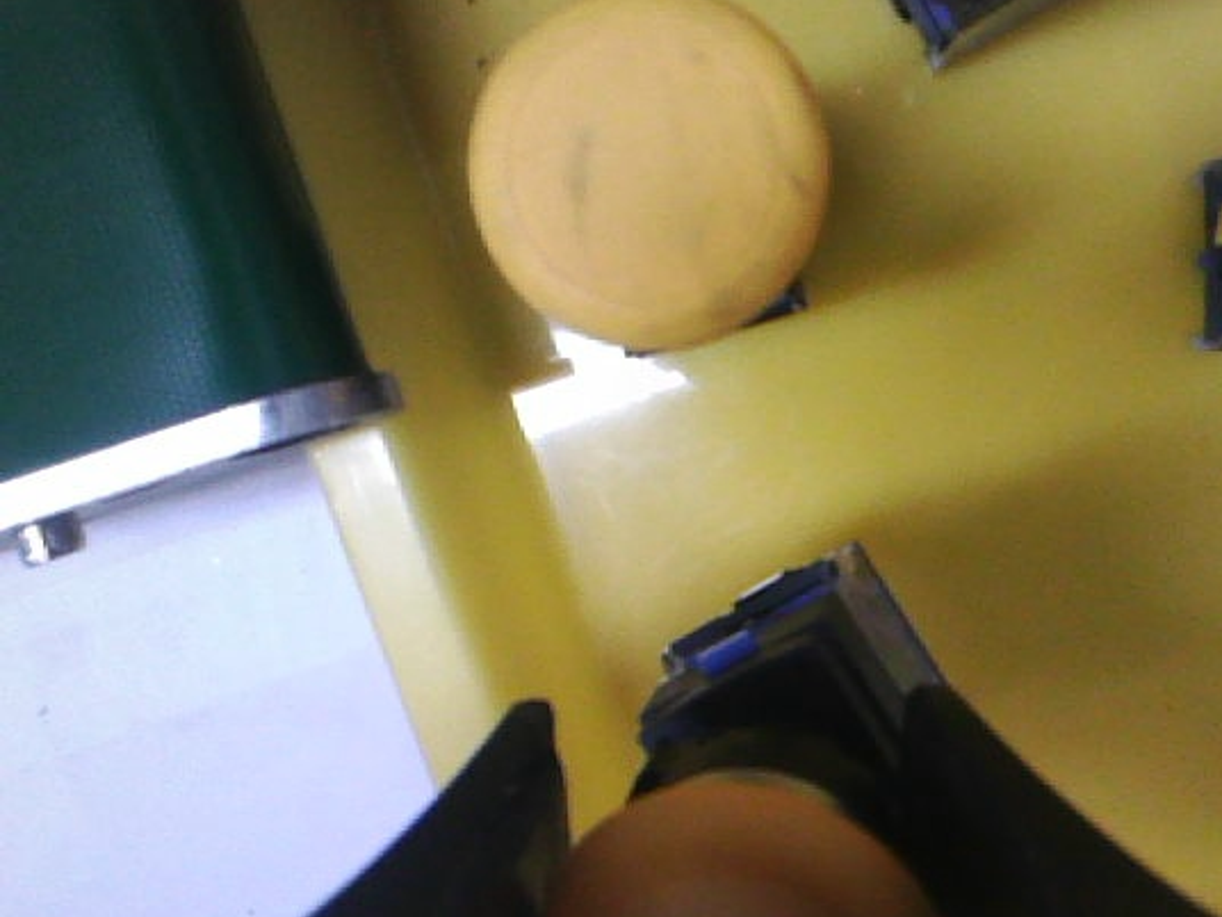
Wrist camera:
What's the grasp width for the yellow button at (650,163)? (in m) around 0.038m
